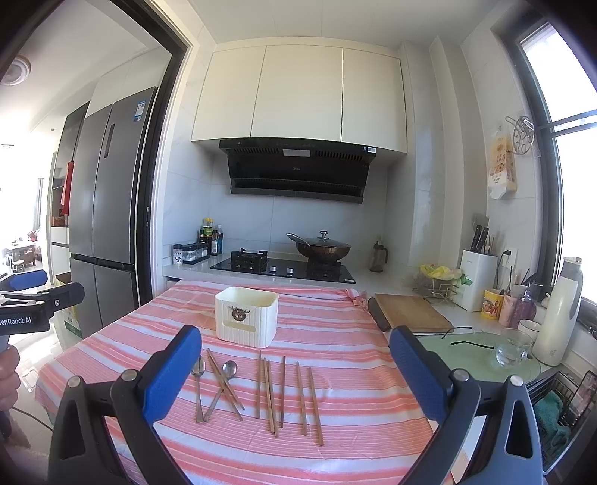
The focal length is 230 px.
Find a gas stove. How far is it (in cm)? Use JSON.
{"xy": [241, 261], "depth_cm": 127.0}
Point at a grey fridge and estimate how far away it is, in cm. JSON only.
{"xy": [100, 218], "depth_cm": 100.4}
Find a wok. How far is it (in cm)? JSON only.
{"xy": [322, 250], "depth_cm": 116.9}
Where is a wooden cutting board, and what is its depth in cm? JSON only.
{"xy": [413, 312], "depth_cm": 68.9}
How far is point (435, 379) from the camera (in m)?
0.07
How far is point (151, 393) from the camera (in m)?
0.06
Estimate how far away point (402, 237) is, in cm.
114.9
